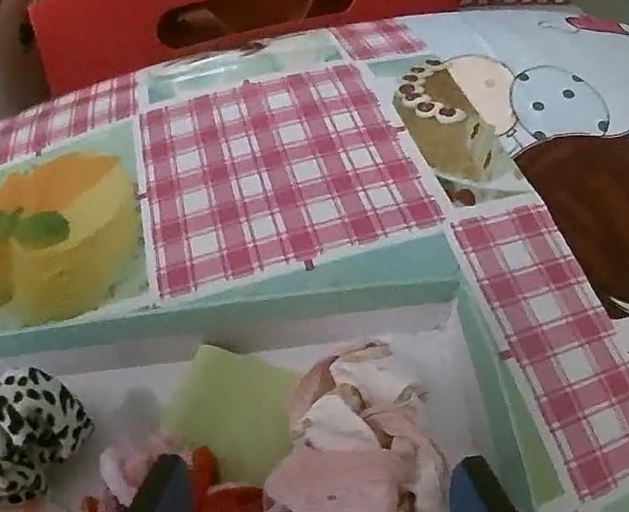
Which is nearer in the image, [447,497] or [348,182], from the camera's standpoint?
[447,497]

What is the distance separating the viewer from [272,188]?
0.236 meters

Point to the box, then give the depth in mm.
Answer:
[135, 334], 174 mm

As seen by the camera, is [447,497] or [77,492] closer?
[447,497]

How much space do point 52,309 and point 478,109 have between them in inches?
8.91

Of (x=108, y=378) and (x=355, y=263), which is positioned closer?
(x=108, y=378)

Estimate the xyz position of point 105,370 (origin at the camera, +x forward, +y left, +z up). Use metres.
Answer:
(0.183, 0.078, -0.041)

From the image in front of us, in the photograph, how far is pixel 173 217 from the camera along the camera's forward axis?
9.10 inches

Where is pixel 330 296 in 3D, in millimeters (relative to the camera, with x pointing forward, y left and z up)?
(171, -5, -13)

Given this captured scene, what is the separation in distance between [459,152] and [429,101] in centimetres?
4.0

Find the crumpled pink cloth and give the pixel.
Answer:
(350,511)

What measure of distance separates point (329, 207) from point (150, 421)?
0.115 metres

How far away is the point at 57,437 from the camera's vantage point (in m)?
0.136

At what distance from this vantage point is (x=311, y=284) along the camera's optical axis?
20.4cm

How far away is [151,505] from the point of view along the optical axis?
83mm

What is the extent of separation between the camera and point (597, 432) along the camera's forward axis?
0.524 ft

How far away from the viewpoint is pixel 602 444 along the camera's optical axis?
157 mm

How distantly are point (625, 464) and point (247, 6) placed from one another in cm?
37.2

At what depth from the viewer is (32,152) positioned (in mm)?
266
